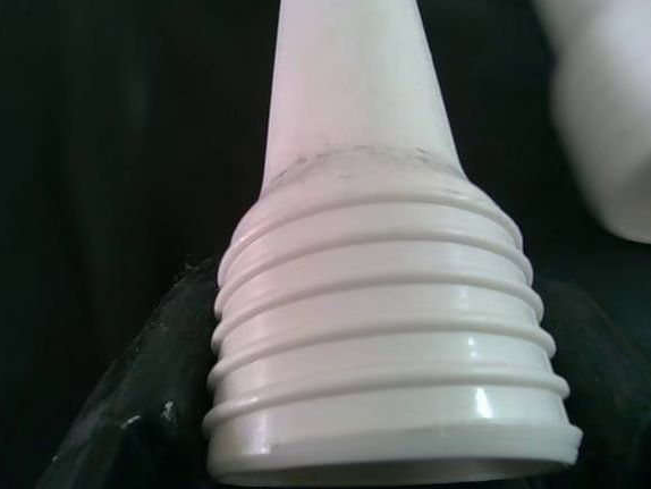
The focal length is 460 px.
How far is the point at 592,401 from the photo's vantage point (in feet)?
0.208

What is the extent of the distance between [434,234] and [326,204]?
0.015 metres

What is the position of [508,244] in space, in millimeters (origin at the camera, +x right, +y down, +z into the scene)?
(27, 0, 66)

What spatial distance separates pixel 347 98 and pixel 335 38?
0.059ft

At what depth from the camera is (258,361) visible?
0.196 feet

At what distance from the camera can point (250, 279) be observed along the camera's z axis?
66 millimetres

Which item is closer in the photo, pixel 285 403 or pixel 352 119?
pixel 285 403

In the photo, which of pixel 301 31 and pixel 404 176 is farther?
pixel 301 31

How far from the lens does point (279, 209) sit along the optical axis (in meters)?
0.067

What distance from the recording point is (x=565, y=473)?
6.7 centimetres

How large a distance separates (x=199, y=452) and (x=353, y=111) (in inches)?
2.27

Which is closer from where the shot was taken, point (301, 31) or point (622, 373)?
point (622, 373)

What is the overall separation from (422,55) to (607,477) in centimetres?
7.9

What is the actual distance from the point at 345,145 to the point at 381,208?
0.017 metres

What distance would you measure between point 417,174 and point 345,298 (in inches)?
0.84

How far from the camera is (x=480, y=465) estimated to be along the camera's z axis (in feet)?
0.184

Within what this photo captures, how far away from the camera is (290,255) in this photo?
0.203 feet

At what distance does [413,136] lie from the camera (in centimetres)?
7.5

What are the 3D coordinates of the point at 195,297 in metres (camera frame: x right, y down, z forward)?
(-0.022, 0.009, 0.076)

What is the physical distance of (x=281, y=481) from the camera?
0.203 ft

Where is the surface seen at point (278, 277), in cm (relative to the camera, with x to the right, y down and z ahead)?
(-0.6, 0.4, 6.2)
